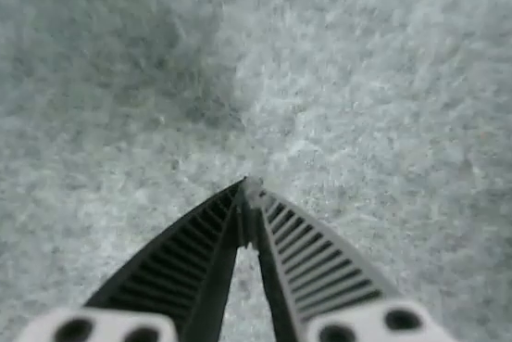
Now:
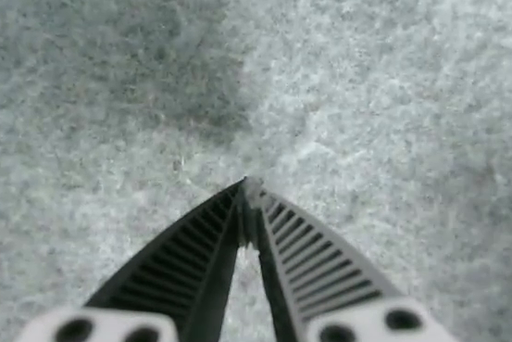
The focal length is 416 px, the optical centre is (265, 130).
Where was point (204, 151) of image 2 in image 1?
[200, 151]
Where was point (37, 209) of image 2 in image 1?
[42, 209]
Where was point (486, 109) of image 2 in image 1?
[461, 107]
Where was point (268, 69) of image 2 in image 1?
[259, 74]
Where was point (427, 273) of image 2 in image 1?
[414, 265]
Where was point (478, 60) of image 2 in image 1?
[451, 63]
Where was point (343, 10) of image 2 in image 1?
[327, 21]
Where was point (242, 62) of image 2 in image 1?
[235, 68]
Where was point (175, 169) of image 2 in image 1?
[173, 168]
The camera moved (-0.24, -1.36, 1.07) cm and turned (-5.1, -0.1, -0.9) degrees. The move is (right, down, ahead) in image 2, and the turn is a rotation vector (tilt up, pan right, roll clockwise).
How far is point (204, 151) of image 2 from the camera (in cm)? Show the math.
In image 1: (200, 151)
Lens distortion: small
With the camera's turn undone = (200, 151) rotated by (5.1, 0.1, 0.9) degrees = (201, 113)
Parallax in y = 113 - 151 = -38 px
Pixels from centre = 113 - 130 = -17 px
Depth = (focal length * move down - pixels from centre * move ahead) / parallax = (416 * (-1.36) - (-17) * 1.07) / (-38) = (-565.76 - (-18.19)) / (-38) = -547.57 / (-38) = 14.4 cm
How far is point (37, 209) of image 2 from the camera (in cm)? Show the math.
In image 1: (42, 209)
Lens distortion: small
With the camera's turn undone = (42, 209) rotated by (5.1, 0.1, 0.9) degrees = (45, 168)
Parallax in y = 168 - 209 = -41 px
Pixels from centre = 168 - 130 = 38 px
Depth = (focal length * move down - pixels from centre * move ahead) / parallax = (416 * (-1.36) - 38 * 1.07) / (-41) = (-565.76 - 40.66) / (-41) = -606.42 / (-41) = 14.8 cm
